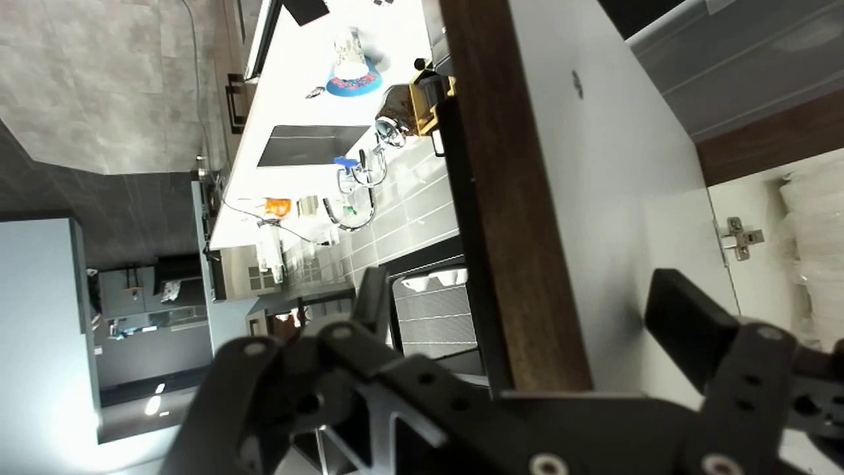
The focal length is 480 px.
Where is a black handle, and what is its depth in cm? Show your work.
Location: (233, 88)
Edge pixels: (232, 73), (238, 134)
Apparent size = sqrt((238 - 232)^2 + (134 - 73)^2) = 61 px
True size ≈ 27.3 cm
Depth = focal length * true size / apparent size = 480 * 27.3 / 61 = 214.8 cm
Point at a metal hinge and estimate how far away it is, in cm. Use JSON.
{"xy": [740, 238], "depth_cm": 59.6}
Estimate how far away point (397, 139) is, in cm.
169.4
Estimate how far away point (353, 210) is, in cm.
233.4
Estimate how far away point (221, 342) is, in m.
4.337
